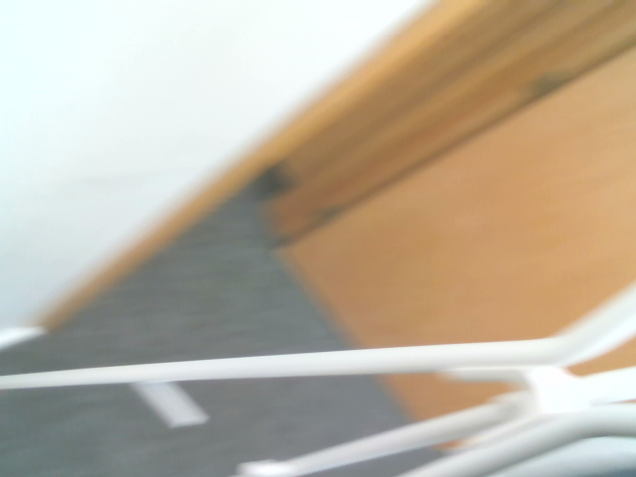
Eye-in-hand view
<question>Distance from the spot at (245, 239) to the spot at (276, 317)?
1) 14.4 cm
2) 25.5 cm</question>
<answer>1) 14.4 cm</answer>
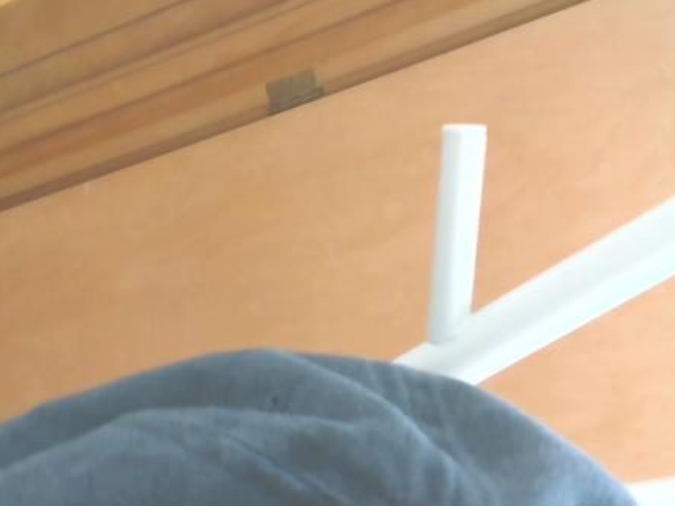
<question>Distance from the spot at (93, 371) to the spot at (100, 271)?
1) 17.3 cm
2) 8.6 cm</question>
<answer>1) 17.3 cm</answer>
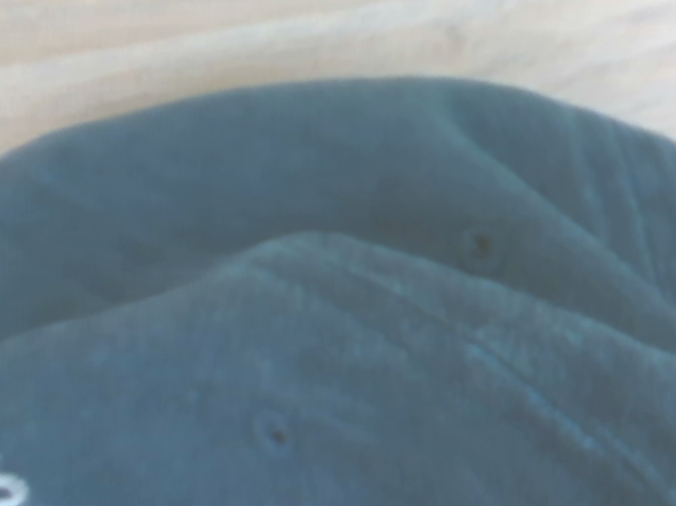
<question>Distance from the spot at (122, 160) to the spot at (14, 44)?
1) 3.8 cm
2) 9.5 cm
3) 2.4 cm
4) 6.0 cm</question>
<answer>1) 3.8 cm</answer>
